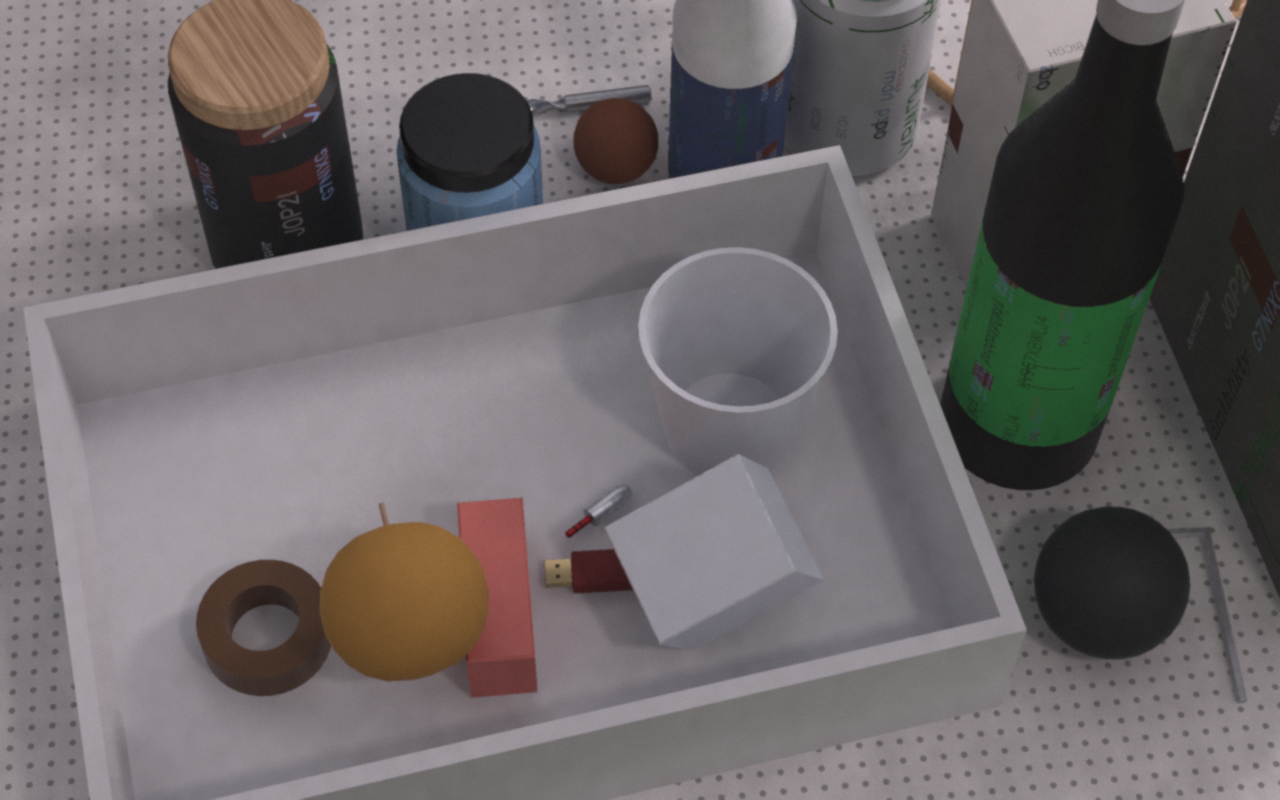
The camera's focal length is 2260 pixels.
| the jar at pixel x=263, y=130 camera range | 0.99 meters. |
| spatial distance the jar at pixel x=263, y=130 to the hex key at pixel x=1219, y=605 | 0.47 meters. |
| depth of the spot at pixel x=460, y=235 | 1.03 meters. |
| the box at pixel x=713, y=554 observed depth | 0.95 meters. |
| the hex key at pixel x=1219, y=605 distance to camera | 1.01 meters. |
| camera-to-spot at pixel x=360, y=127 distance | 1.16 meters. |
